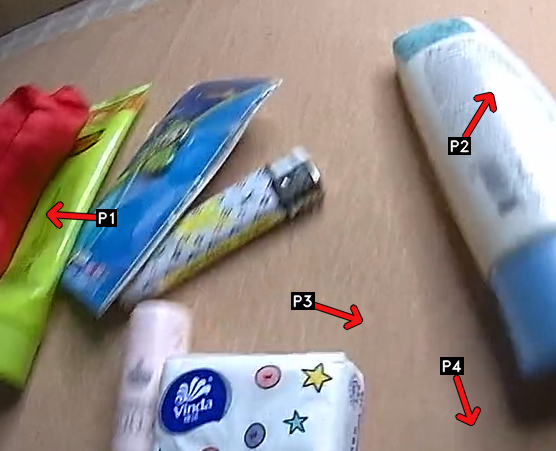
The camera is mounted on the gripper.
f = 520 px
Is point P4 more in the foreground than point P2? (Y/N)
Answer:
Y
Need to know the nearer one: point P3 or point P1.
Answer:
point P3
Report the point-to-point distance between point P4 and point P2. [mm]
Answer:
99 mm
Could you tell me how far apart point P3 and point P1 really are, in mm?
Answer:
142 mm
